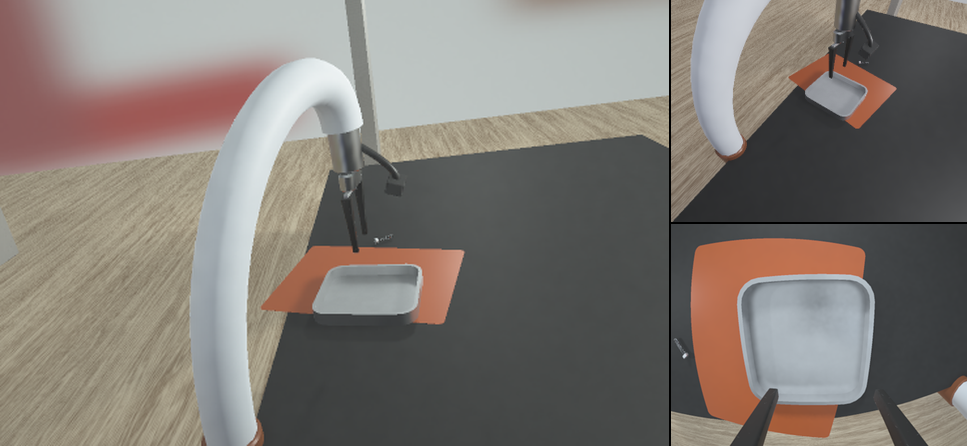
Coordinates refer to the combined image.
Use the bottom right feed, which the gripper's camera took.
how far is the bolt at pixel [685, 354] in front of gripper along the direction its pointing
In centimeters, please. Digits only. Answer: 12.9
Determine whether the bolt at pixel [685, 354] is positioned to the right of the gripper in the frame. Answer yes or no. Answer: no
